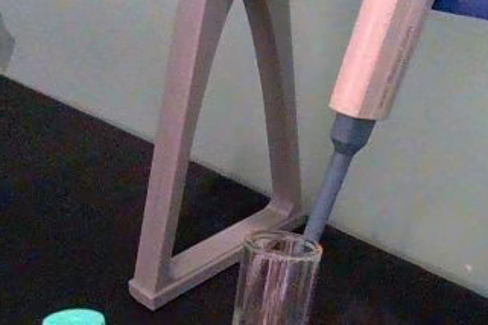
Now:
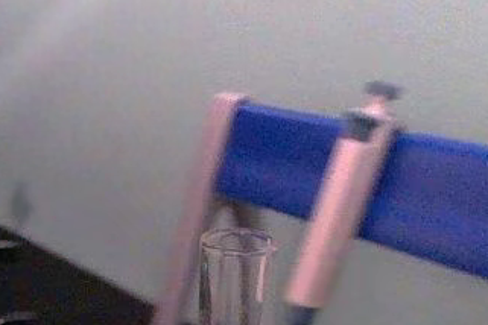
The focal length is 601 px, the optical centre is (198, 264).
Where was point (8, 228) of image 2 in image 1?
out of view
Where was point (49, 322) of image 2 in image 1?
[38, 172]
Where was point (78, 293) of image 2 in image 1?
[72, 137]
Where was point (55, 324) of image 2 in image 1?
[45, 174]
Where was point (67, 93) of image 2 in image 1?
out of view
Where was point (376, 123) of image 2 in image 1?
out of view
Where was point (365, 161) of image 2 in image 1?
out of view
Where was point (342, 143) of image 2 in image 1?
out of view
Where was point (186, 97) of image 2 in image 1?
out of view
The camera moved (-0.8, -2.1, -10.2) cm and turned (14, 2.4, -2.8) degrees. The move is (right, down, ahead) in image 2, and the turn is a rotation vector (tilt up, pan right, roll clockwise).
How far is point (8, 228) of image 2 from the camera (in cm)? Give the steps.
Match in image 1: out of view, so can't triangulate
Depth ≈ 92.9 cm
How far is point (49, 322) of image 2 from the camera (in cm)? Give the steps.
Match in image 1: (38, 172)
Lens distortion: small
Corrected for the turn = (38, 172) rotated by (-14, -2.4, 2.8) degrees = (13, 311)
Disparity in x = 13 - 49 = -36 px
Pixels from centre = 13 - 198 = -185 px
Depth = (focal length · move right - pixels from centre · move ahead) / disparity = (601 · (-0.8) - (-185) · (-10.2)) / (-36) = (-480.8 - 1887) / (-36) = -2367.8 / (-36) = 65.8 cm
